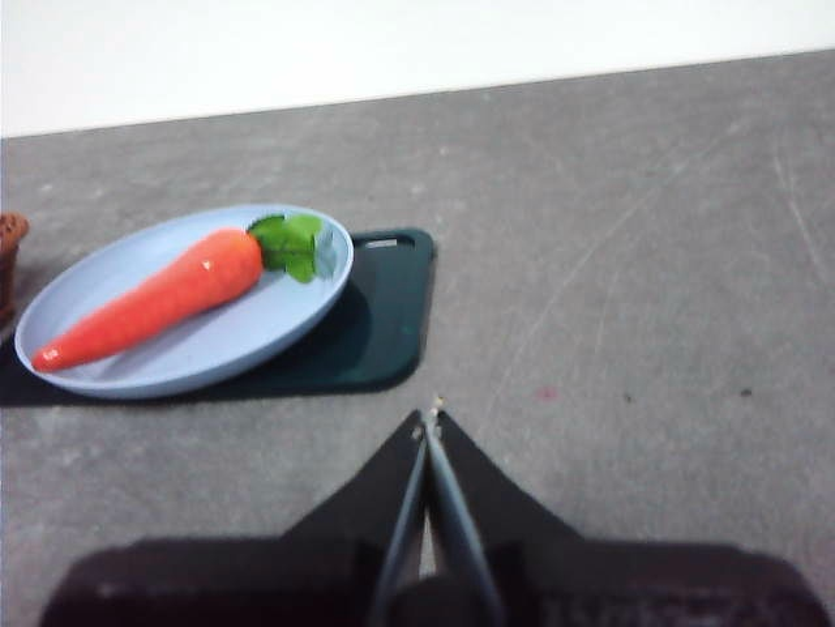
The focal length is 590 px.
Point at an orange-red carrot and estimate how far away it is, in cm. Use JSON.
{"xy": [222, 267], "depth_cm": 35.5}
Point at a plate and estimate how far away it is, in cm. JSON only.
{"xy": [244, 332], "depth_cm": 35.2}
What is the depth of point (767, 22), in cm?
65.5
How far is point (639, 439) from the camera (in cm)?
26.1
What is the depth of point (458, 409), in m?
0.290
